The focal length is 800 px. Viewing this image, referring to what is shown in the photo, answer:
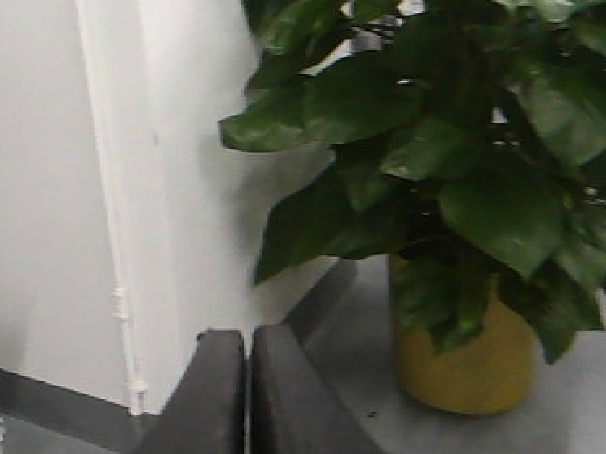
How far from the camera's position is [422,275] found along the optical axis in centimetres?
156.6

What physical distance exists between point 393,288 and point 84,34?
0.785 metres

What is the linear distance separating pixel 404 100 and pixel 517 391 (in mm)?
822

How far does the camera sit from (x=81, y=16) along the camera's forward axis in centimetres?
122.8

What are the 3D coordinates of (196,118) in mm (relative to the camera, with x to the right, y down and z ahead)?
(-178, -183, 1327)

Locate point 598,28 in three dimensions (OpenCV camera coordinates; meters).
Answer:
(0.378, -0.257, 1.053)

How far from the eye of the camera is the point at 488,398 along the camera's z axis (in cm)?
169.2

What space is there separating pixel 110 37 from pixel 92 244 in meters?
0.383

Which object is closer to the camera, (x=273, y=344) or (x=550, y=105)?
(x=273, y=344)

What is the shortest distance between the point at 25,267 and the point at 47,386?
0.303 metres

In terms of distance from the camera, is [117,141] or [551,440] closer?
[117,141]

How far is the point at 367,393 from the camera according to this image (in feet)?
6.043

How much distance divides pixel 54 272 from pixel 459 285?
0.762 m

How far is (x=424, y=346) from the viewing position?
168.1 cm

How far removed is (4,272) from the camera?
1.530 metres

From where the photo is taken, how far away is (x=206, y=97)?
134.5 centimetres

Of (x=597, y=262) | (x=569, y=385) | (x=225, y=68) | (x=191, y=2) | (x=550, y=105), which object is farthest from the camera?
(x=569, y=385)

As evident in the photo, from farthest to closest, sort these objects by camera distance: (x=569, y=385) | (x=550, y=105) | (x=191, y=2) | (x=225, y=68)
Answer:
(x=569, y=385) > (x=225, y=68) > (x=191, y=2) > (x=550, y=105)

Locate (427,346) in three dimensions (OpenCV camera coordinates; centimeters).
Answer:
(25.3, 24.4, 167.7)

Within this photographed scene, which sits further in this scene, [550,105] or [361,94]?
[361,94]

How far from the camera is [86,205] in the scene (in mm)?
1381

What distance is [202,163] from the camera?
1.367 metres
